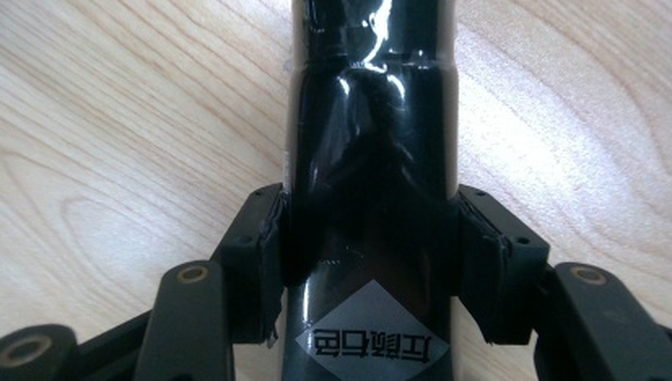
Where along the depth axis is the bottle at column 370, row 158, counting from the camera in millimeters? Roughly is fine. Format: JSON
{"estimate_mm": 75}
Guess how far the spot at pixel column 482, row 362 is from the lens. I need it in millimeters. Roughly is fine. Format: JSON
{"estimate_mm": 113}
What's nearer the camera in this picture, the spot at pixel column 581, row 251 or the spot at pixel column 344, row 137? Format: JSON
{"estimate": "spot at pixel column 344, row 137"}
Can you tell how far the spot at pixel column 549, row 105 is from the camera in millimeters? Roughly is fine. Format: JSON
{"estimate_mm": 102}
